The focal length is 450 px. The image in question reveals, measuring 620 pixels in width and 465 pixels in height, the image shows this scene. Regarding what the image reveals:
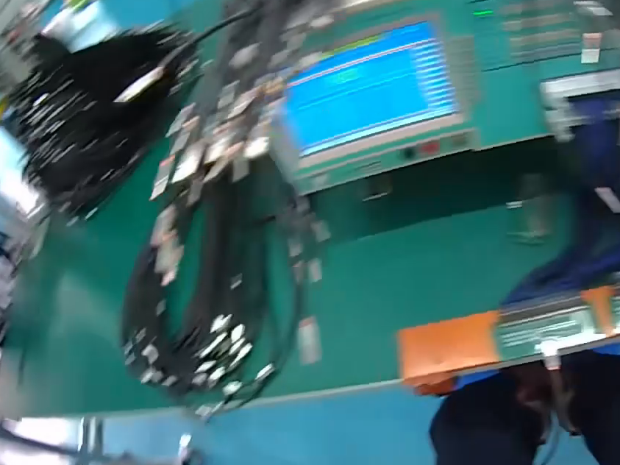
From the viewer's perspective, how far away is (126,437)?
1.24 metres

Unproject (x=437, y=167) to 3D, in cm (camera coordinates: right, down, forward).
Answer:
(14.7, -7.7, 51.2)

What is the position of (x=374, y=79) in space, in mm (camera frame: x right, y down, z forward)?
(49, -132, 376)

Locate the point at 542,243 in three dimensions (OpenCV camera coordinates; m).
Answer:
(0.227, 0.009, 0.404)

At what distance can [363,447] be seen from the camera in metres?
1.60

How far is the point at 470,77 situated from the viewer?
35.1 centimetres

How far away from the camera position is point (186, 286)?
24.37 inches

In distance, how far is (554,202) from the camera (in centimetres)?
41.7

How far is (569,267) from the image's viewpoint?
0.37 metres

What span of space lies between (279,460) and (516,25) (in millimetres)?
1526

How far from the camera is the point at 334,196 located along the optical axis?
1.831ft

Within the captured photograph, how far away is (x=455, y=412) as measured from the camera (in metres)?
0.51

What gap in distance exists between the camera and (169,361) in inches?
22.15
